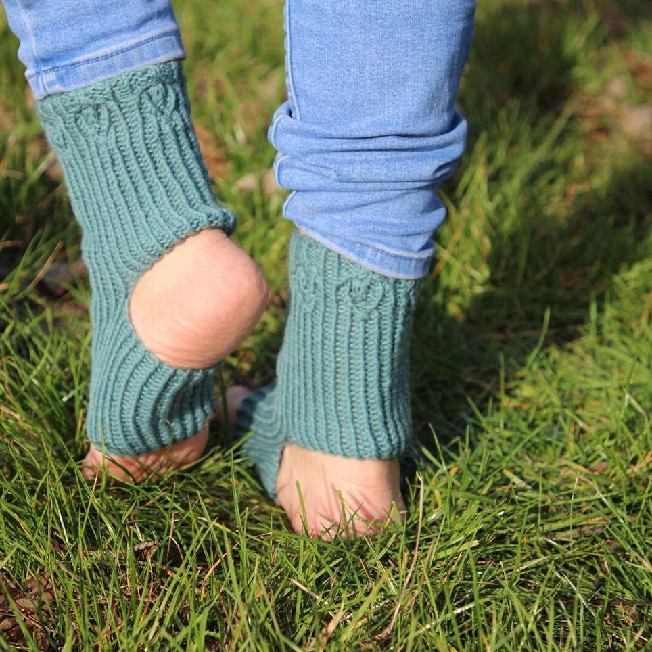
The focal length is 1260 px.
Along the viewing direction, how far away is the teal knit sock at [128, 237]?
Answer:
Depth: 729 mm.
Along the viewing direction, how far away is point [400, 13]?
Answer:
Depth: 659 mm.
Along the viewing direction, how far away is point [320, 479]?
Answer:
Depth: 783 mm.
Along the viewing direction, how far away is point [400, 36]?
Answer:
Depth: 662 mm.
